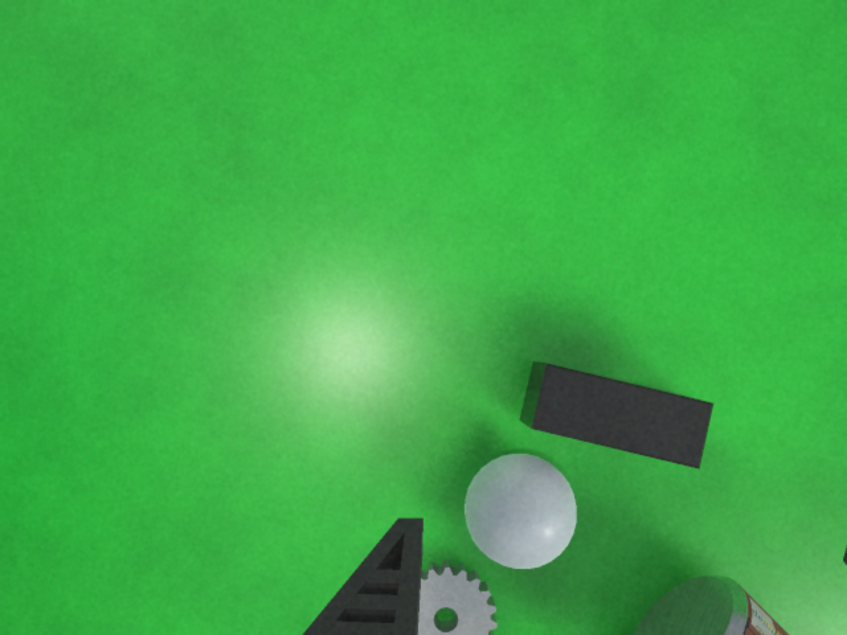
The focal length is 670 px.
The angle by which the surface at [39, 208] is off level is 0 deg.
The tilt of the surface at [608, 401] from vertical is 90 deg.
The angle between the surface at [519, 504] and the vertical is 69 deg.
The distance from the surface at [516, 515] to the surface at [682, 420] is 0.10 metres.
